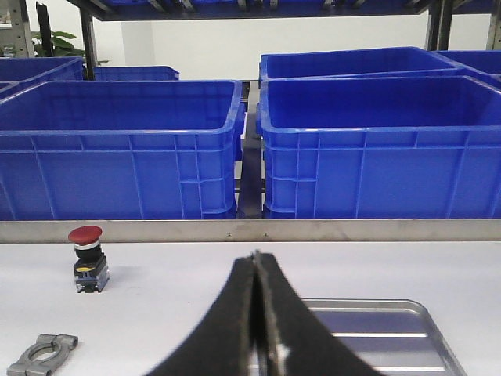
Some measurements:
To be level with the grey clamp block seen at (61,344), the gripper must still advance 201 millimeters.
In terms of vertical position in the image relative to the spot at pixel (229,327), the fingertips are further up.
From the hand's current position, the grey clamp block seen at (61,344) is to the left.
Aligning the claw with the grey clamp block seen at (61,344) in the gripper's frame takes 187 millimeters left and 214 millimeters down.
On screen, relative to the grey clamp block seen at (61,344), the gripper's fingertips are higher.
